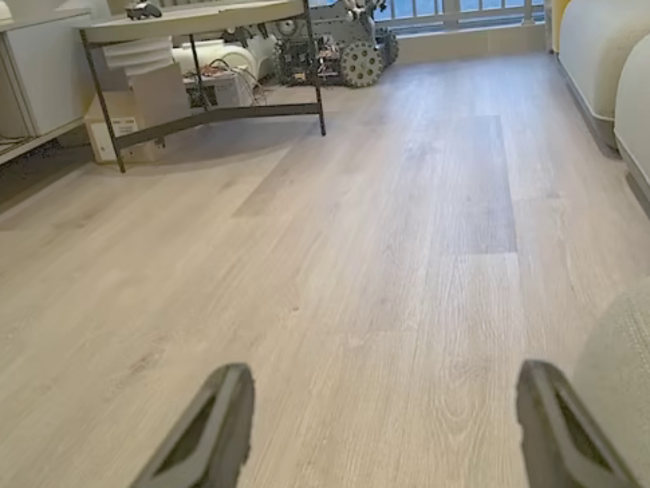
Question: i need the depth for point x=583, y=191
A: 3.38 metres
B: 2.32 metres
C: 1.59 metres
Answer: C

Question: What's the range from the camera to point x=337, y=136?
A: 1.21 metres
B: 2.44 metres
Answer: B

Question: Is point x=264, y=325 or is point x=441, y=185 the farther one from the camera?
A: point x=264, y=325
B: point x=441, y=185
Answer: B

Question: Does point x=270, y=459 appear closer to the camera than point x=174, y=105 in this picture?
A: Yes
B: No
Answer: A

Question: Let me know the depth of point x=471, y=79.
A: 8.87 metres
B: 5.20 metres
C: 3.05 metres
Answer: C

